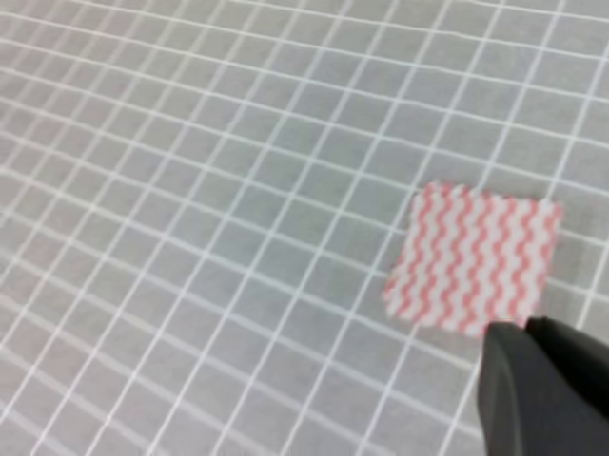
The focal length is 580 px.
Query: Where along the depth axis is the point at <322, 379>, counting from the camera? Report lengths in inches. Answer in JSON.
Result: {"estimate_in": 16.2}
Query: Where along the depth axis is the towel at <473, 259>, counting from the camera? Report lengths in inches. Answer in JSON.
Result: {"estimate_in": 16.2}
Query: Where along the depth axis is the point at <122, 253>, counting from the camera? Report lengths in inches. Answer in JSON.
Result: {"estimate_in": 20.5}
Query: Where along the depth axis is the point at <95, 426>, counting from the camera? Report lengths in inches. Answer in JSON.
Result: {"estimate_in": 17.8}
Query: Where along the depth axis is the point at <552, 103>, counting from the camera? Report lengths in inches. Answer in JSON.
Result: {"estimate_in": 17.5}
Query: Where along the depth axis is the point at <407, 146>, counting from the camera? Report lengths in inches. Answer in JSON.
Result: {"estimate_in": 18.6}
Query: I want to know how far the point at <475, 75> is from the camera. Report lengths in inches. Answer in JSON.
Result: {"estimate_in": 18.9}
Query: Quick one: depth of the point at <366, 39>? Report lengths in inches. Answer in JSON.
Result: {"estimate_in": 21.0}
